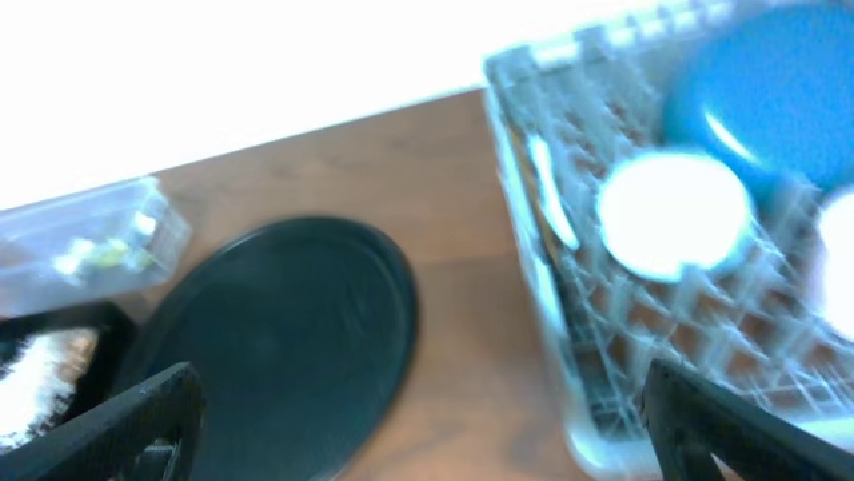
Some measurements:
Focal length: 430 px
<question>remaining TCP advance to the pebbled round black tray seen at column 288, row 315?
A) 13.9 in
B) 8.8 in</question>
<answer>A</answer>
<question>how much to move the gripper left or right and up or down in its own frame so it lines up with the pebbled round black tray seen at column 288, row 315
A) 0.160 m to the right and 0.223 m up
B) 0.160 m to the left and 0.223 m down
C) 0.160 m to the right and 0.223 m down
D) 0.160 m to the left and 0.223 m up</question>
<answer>B</answer>
